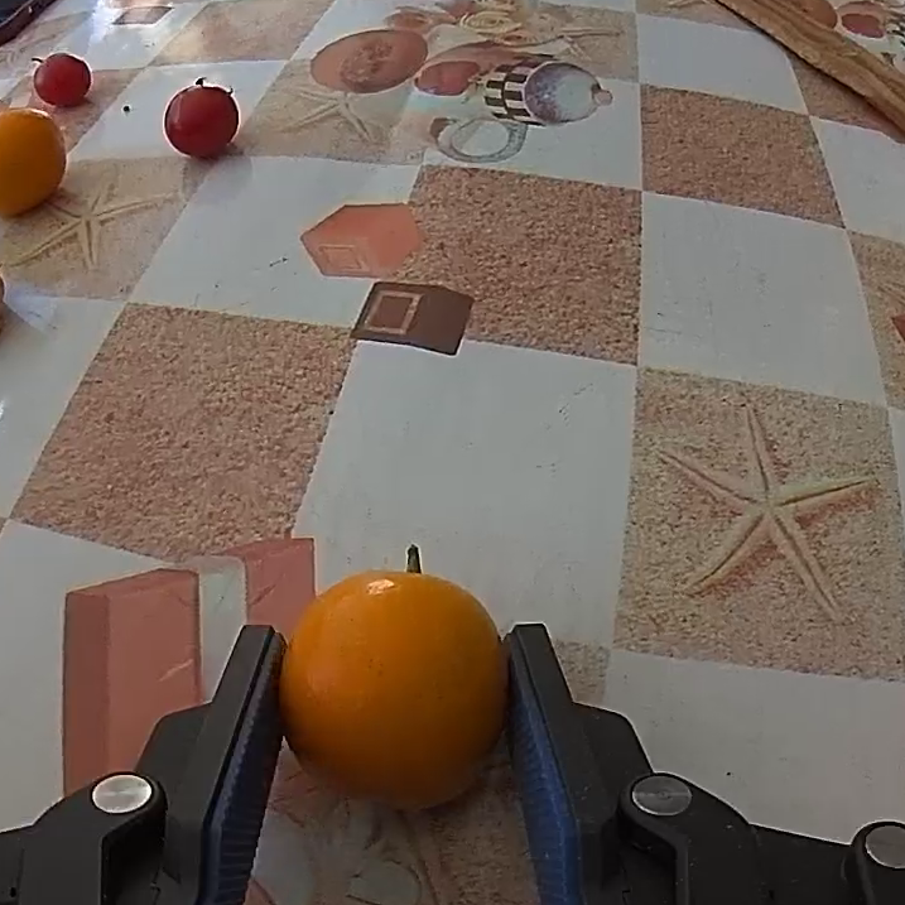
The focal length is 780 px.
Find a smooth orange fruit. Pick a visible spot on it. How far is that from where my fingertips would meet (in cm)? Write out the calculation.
Where the fingertips would meet: at (400, 662), depth ≈ 12.9 cm
Smooth orange fruit: at (393, 687), depth ≈ 9.7 cm
Ahead = object depth - fingertip depth = 9.7 - 12.9 = -3.2 cm
Right of the fingertips ≈ -0.1 cm
Down from the fingertips ≈ -0.6 cm
Total distance = √(ahead² + right² + down²) = √((-3.2)² + (-0.1)² + (-0.6)²) = 3.3 cm
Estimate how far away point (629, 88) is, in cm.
23.3
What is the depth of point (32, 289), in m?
0.197
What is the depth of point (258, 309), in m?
0.184
